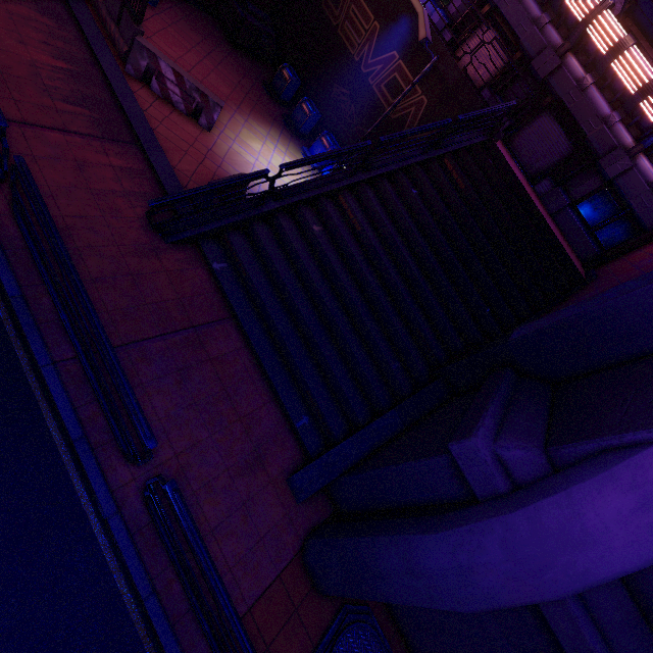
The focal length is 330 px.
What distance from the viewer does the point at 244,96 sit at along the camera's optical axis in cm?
1277

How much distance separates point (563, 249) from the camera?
10992 millimetres

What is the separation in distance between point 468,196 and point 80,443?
11823 mm

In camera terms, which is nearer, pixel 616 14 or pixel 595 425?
pixel 595 425

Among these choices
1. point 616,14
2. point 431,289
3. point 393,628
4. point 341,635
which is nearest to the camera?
point 341,635

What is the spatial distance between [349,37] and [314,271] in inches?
463

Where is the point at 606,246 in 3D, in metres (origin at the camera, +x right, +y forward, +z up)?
(12.20, 14.23, 3.49)

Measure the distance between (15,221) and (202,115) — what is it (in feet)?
21.2

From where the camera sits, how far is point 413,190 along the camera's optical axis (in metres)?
10.2

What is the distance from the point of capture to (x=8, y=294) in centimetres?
514

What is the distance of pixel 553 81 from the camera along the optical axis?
530 inches

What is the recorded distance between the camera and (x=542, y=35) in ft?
44.4

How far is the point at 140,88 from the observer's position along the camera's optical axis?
9.11 metres

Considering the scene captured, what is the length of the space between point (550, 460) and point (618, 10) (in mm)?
16859

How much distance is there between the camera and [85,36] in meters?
8.57

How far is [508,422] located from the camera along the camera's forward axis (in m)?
5.51

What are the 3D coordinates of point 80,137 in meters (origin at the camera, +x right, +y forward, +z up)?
(-5.44, 7.21, 4.18)

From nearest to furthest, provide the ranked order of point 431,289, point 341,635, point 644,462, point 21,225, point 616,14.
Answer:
point 644,462 → point 21,225 → point 341,635 → point 431,289 → point 616,14

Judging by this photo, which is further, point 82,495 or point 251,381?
point 251,381

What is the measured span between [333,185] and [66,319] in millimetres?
6977

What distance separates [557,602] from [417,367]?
16.2 feet

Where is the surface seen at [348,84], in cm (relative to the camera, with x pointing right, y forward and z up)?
(95, 1408, 1045)

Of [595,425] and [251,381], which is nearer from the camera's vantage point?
[595,425]
